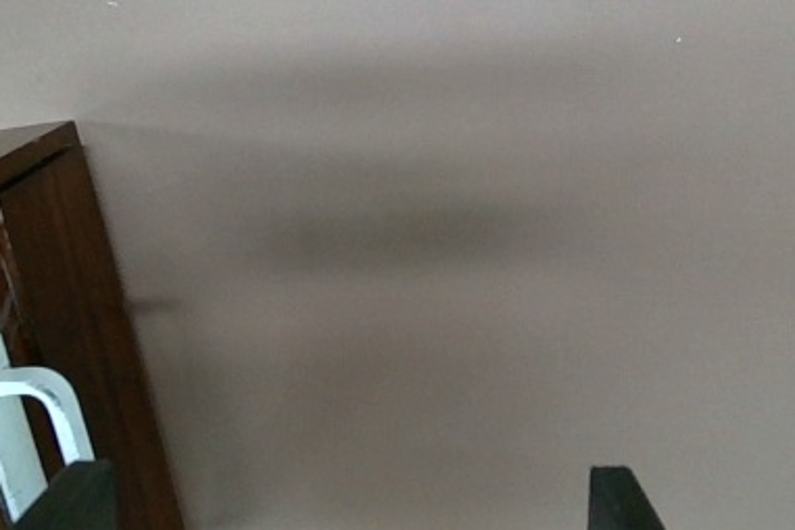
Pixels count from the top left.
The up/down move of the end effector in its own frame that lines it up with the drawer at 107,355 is 4 inches down.
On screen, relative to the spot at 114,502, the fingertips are higher.
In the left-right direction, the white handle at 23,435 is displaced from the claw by 6 inches to the left.
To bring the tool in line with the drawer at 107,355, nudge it left.
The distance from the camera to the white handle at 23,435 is 15 inches.
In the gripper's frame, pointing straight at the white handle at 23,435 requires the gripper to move down.
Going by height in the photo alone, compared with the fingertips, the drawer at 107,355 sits higher.
